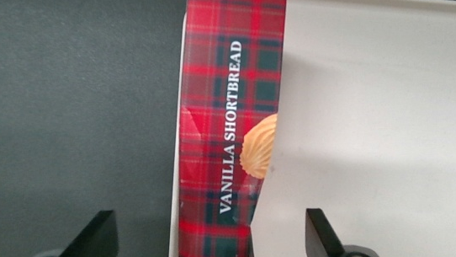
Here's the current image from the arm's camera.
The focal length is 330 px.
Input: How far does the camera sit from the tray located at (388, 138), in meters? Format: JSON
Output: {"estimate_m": 0.245}
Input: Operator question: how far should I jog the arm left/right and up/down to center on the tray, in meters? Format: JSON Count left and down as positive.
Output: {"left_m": -0.130, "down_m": -0.015}
